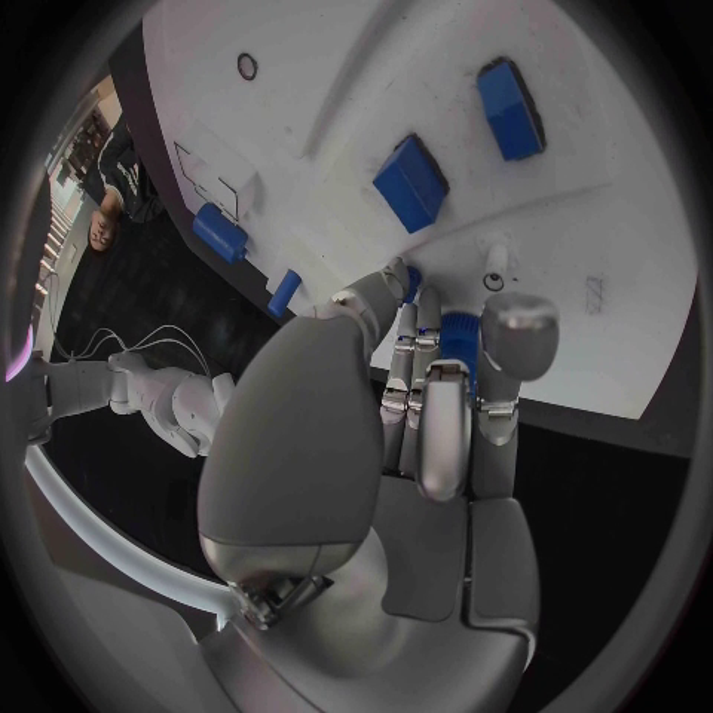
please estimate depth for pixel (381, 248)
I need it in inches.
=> Around 4 inches.
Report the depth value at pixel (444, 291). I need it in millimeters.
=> Around 117 millimeters.
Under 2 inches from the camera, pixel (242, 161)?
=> No.
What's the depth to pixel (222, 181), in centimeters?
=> Around 10 centimeters.
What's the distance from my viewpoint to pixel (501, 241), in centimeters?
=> Around 7 centimeters.
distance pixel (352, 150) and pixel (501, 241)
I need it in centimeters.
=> Around 7 centimeters.
